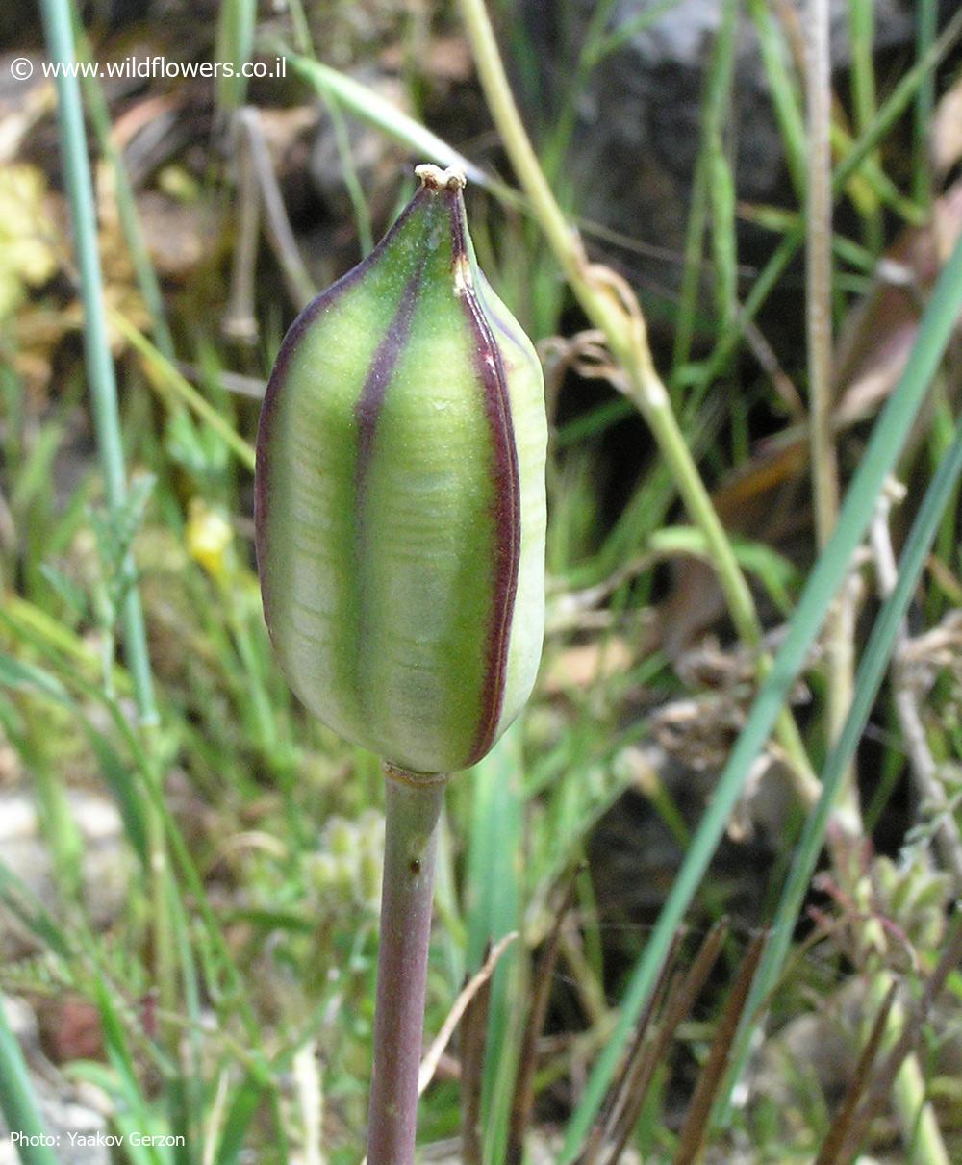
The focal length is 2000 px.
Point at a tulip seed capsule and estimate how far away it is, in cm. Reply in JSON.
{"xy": [409, 496], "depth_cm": 12.5}
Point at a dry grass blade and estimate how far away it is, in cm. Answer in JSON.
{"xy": [460, 1011], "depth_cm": 16.5}
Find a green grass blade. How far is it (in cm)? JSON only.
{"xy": [389, 117], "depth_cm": 19.6}
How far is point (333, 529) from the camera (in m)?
0.127
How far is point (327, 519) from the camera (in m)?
0.127
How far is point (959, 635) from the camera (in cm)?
22.3
